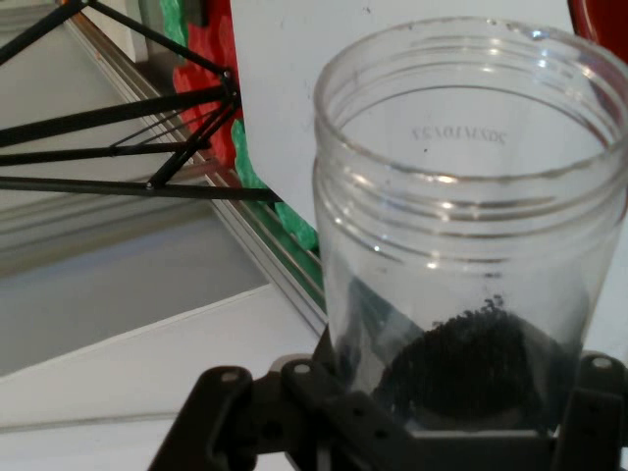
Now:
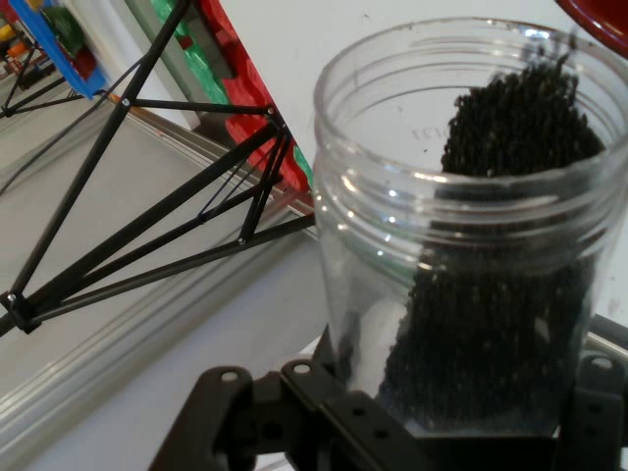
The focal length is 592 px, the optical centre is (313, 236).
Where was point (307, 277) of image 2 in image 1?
[198, 250]
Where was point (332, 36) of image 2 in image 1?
[327, 20]
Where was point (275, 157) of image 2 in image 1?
[211, 122]
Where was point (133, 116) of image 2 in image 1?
[76, 27]
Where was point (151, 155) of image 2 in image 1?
[79, 73]
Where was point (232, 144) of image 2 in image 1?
[167, 92]
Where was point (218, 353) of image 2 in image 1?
[76, 292]
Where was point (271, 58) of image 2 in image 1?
[254, 19]
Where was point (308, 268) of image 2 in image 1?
[202, 242]
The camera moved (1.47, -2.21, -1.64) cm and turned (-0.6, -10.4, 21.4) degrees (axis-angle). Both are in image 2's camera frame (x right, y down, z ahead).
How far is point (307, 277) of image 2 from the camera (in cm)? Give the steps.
Match in image 1: (198, 250)
Lens distortion: small
With the camera's turn undone = (198, 250) rotated by (0.6, 10.4, -21.4) degrees = (316, 264)
Parallax in y = 264 - 277 = -13 px
Pixels from centre = 264 - 236 = 28 px
Depth = (focal length · move down - pixels from centre · move ahead) / parallax = (592 · (-2.21) - 28 · (-1.64)) / (-13) = (-1308.32 - (-45.92)) / (-13) = -1262.4 / (-13) = 97.1 cm
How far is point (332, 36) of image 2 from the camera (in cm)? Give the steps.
Match in image 1: (327, 20)
Lens distortion: small
With the camera's turn undone = (327, 20) rotated by (0.6, 10.4, -21.4) degrees = (351, 1)
Parallax in y = 1 - 36 = -35 px
Pixels from centre = 1 - 236 = -235 px
Depth = (focal length · move down - pixels from centre · move ahead) / parallax = (592 · (-2.21) - (-235) · (-1.64)) / (-35) = (-1308.32 - 385.4) / (-35) = -1693.72 / (-35) = 48.4 cm
